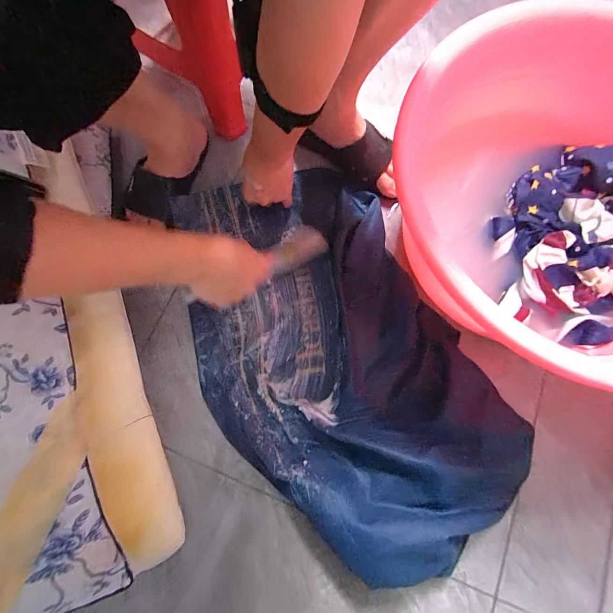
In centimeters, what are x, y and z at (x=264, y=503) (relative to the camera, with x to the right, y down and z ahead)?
(-6.0, 28.1, 43.0)

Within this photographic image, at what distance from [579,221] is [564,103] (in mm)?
200

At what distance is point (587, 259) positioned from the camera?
426mm

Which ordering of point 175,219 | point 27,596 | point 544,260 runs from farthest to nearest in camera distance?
point 175,219 > point 544,260 > point 27,596

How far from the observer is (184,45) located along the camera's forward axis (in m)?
0.444

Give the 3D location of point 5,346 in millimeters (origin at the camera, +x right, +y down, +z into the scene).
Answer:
(-324, 43, 325)

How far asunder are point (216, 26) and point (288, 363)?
0.500m

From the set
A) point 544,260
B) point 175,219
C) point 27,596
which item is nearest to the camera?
point 27,596

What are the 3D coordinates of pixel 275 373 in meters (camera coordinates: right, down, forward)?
(-0.047, 0.103, 0.466)

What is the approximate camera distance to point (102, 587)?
0.314 metres

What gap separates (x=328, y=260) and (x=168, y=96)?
324mm

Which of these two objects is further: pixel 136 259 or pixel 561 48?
pixel 561 48

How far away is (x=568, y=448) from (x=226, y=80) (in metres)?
0.787

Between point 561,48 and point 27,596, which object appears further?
point 561,48

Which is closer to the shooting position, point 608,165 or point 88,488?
point 88,488

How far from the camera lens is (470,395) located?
16.90 inches

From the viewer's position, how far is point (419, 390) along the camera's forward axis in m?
0.440

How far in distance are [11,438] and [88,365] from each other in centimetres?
9.4

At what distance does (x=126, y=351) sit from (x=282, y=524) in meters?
0.323

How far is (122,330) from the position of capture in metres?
0.413

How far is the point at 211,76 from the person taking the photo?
1.599ft

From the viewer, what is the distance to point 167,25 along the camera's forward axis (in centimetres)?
42.4

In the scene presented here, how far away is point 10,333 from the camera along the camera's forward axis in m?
0.331
